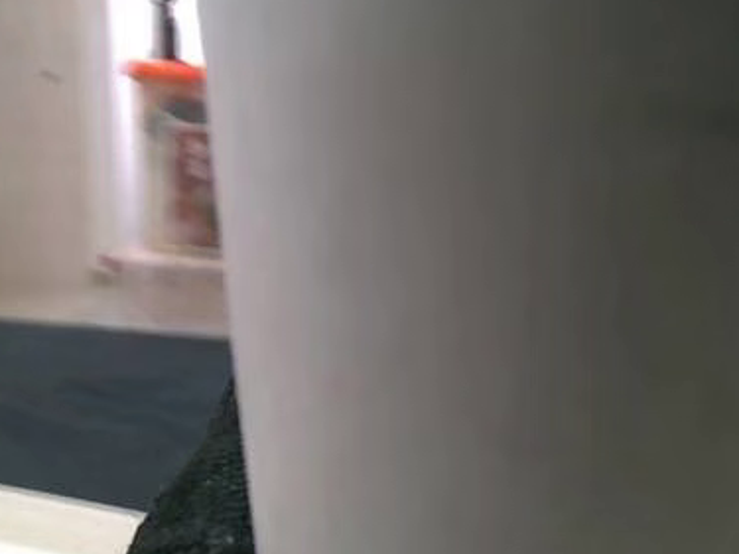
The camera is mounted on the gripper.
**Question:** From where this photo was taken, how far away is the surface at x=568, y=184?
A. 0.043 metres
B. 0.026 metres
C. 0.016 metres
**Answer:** A. 0.043 metres

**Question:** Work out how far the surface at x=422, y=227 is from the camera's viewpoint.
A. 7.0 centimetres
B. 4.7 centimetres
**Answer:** B. 4.7 centimetres

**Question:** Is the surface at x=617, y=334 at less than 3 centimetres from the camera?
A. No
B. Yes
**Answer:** A. No

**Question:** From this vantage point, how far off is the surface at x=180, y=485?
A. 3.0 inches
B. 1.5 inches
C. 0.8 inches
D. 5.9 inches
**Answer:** A. 3.0 inches

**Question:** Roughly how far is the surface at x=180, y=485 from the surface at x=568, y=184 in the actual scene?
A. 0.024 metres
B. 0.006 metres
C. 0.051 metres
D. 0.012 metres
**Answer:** C. 0.051 metres

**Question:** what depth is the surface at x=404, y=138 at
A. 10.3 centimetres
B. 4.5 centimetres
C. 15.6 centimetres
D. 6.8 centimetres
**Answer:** B. 4.5 centimetres

